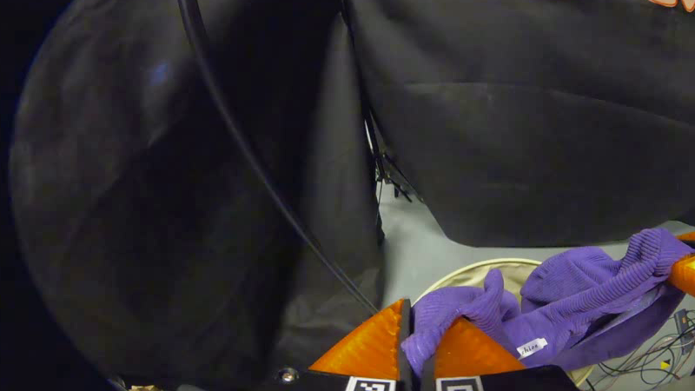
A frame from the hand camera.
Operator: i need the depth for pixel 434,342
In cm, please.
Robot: 9.4 cm
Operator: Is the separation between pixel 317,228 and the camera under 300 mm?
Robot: nope
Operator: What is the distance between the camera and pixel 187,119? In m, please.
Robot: 0.349 m
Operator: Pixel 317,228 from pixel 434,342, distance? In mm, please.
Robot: 602 mm
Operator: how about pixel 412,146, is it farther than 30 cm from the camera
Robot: yep
